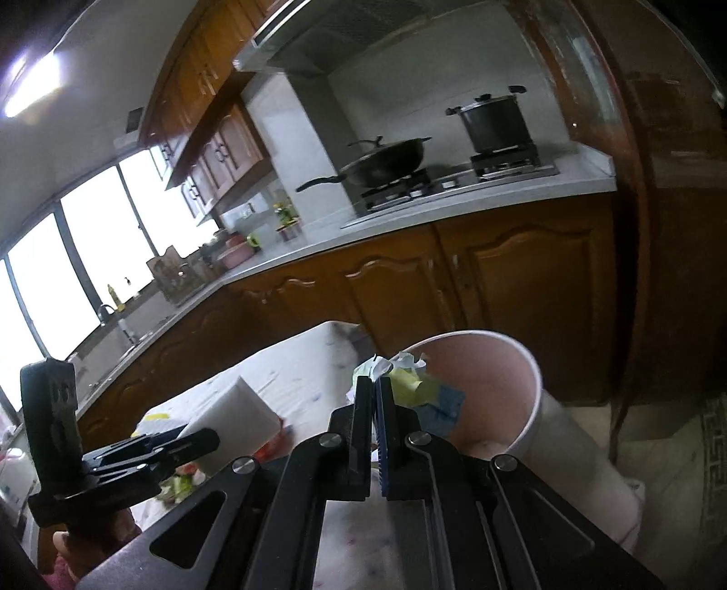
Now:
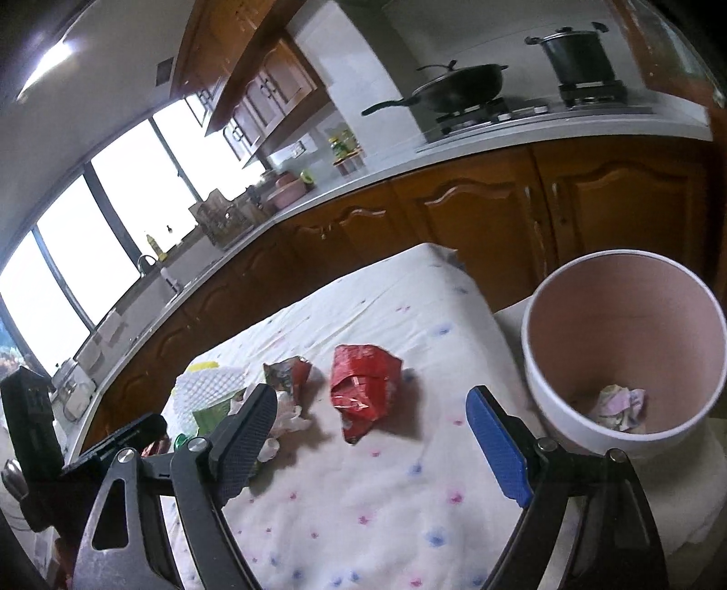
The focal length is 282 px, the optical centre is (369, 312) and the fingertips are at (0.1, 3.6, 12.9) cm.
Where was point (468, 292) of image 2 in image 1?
[345, 367]
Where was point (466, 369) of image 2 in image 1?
[323, 426]
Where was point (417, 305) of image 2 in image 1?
[306, 377]
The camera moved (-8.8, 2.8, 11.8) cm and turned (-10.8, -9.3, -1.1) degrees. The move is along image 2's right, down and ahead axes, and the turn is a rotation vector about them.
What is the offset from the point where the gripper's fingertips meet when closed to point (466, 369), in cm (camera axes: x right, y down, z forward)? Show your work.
Same point in image 1: (323, 426)
Lens distortion: too large to triangulate
Estimated depth: about 23.2 cm
Right of the camera: about 8.5 cm
Down from the camera: about 5.0 cm
Offset = (right, down, depth) - fingertips = (8.5, 5.0, 23.2) - (0.1, 3.6, 12.9) = (8.4, 1.4, 10.3) cm
Between the fingers? no
